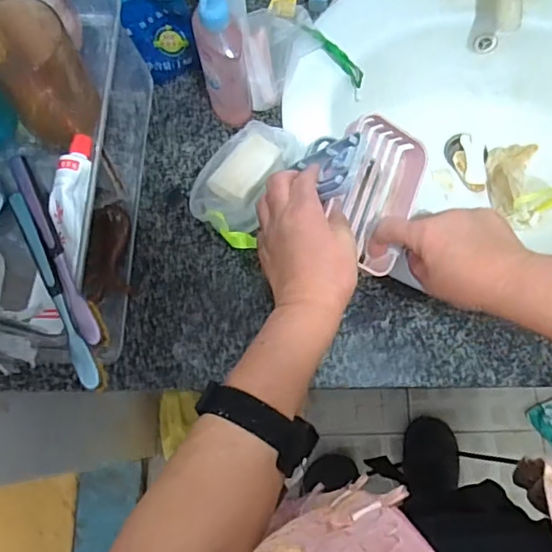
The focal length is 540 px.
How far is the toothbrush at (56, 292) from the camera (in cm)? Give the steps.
Opposite edges: (17, 191), (95, 390)
Real span across the line of sight ≈ 15.8 cm
Span in the image = sqrt((95 - 17)^2 + (390 - 191)^2) = 214 px
Depth = focal length * real span / span in the image = 540 * 15.8 / 214 = 39.9 cm
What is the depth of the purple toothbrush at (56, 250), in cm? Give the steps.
Opposite edges: (13, 157), (96, 345)
Real span across the line of sight ≈ 15.6 cm
Span in the image = sqrt((96 - 13)^2 + (345 - 157)^2) = 206 px
Depth = focal length * real span / span in the image = 540 * 15.6 / 206 = 40.9 cm
